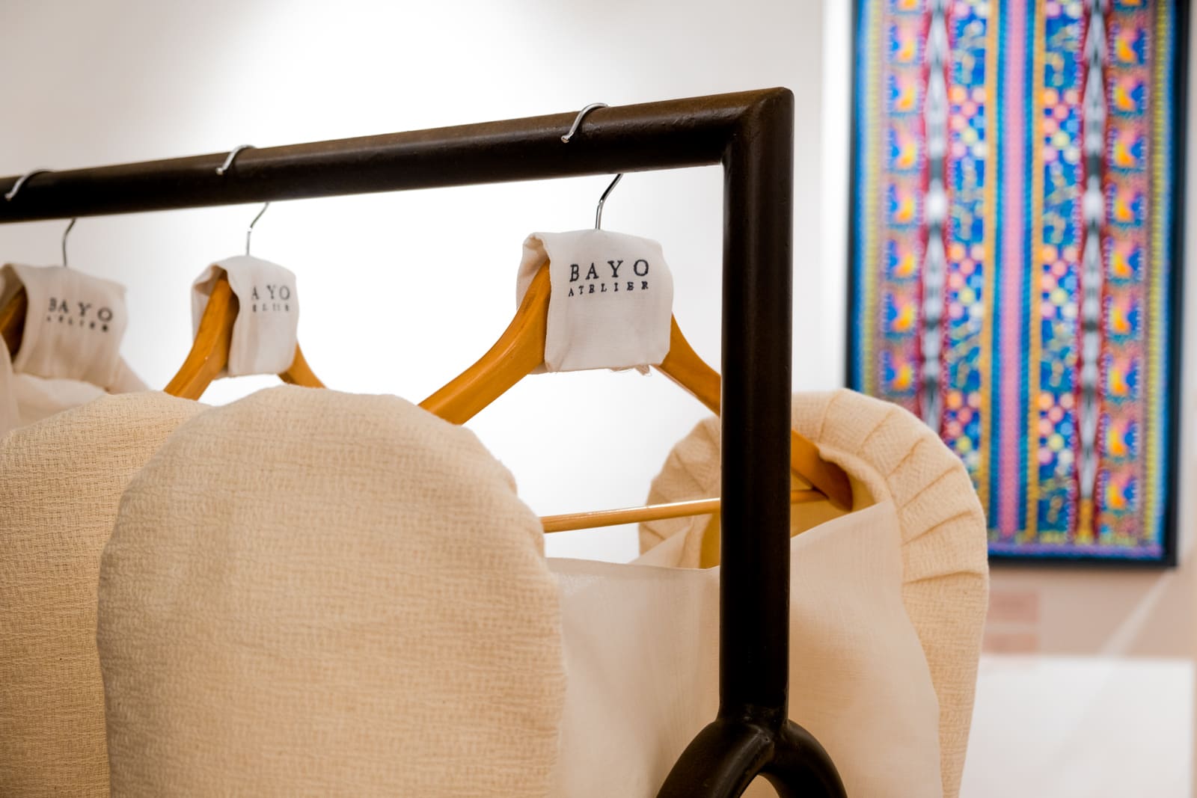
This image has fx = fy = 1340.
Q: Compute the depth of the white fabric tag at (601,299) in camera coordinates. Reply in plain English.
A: Somewhere near 1003mm.
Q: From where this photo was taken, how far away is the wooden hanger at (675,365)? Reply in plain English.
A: The wooden hanger at (675,365) sits about 1057mm away.
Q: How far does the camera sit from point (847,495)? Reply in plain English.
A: 1232mm or so.
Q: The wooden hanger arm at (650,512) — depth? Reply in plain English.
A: The depth is 1126mm.
